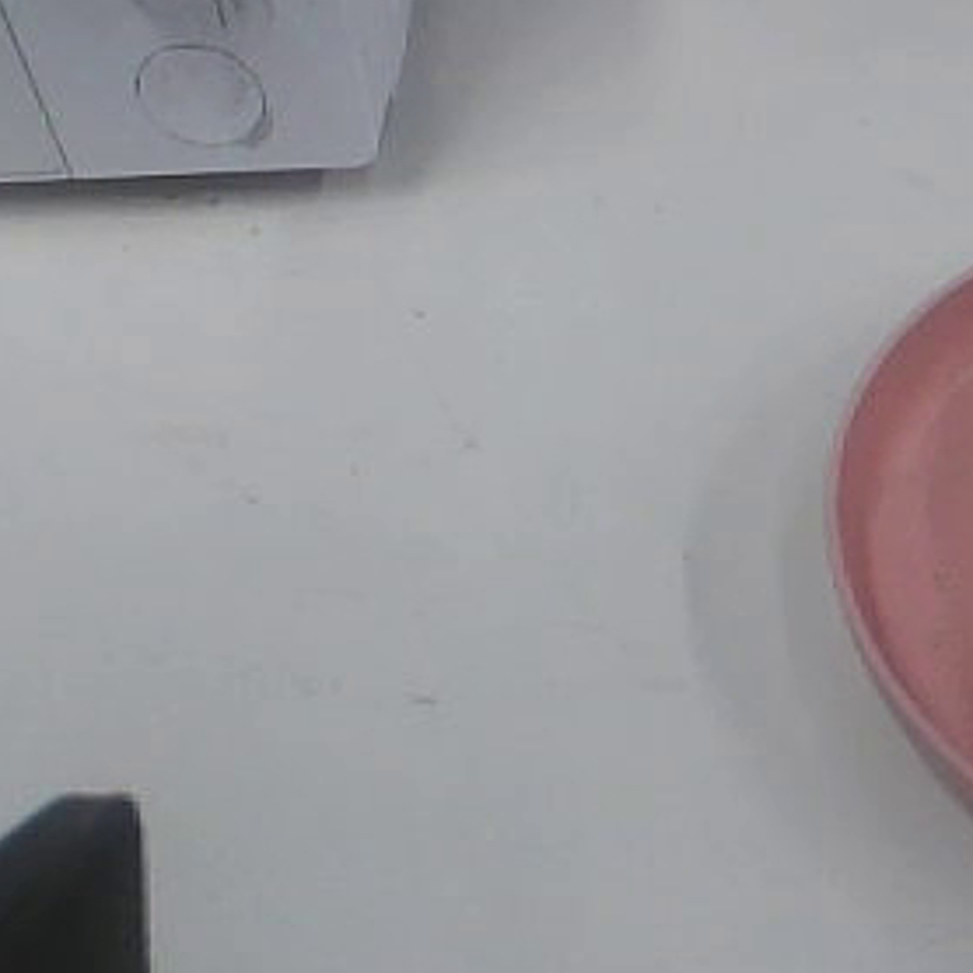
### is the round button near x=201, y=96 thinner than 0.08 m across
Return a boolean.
true

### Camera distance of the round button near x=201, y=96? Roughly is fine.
about 20 in

